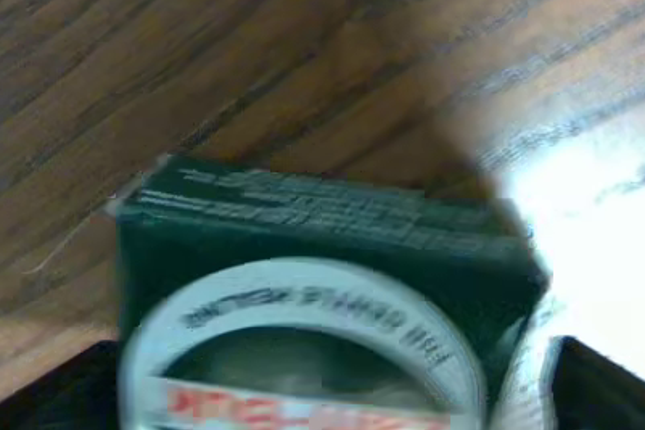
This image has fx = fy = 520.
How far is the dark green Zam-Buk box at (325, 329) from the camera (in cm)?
7.0
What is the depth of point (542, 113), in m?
0.09
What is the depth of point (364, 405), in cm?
7.0
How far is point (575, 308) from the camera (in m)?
0.10
